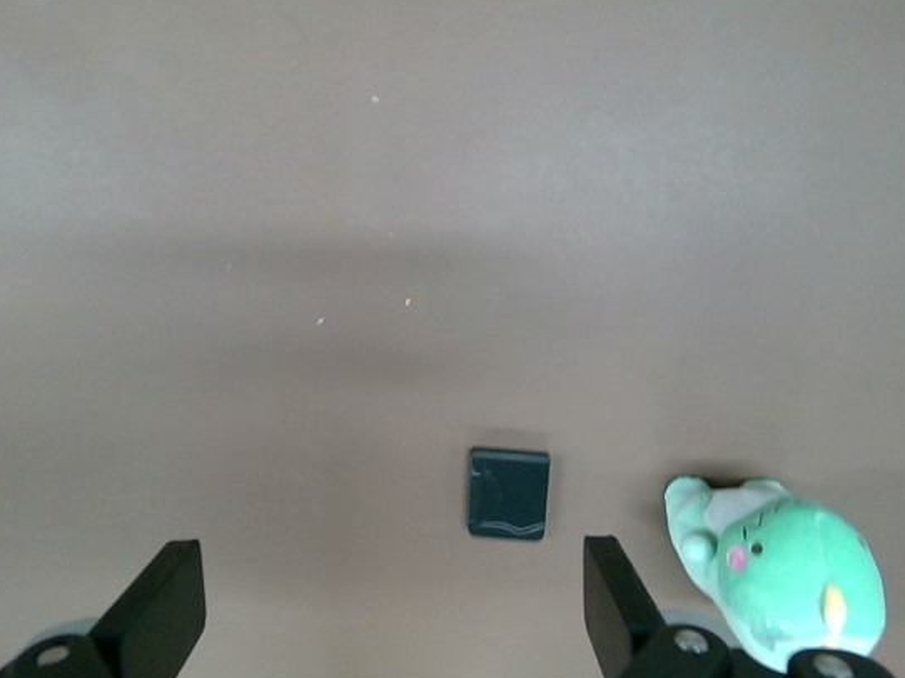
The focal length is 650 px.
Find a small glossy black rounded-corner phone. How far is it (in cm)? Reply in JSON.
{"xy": [508, 493], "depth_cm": 59.4}
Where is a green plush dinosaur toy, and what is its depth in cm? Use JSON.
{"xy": [782, 568], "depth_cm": 42.2}
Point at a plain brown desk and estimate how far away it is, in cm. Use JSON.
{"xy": [401, 162], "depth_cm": 56.6}
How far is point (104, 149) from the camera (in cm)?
59.1
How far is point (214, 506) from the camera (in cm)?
63.6
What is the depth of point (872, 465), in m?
0.567
